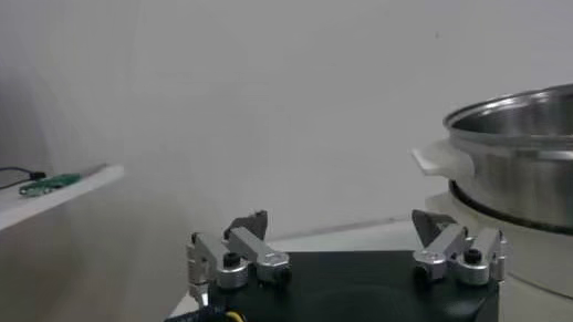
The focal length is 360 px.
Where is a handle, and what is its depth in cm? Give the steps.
Position in the image: (445, 162)
Opposite edges: (422, 169), (467, 154)
Apparent size = √((467 − 422)² + (169 − 154)²) = 47 px
Real size ≈ 4.3 cm
Depth = focal length × real size / apparent size = 360 × 4.3 / 47 = 32.9 cm
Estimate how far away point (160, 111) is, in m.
0.699
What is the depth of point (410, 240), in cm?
60.4
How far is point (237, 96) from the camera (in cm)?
68.2
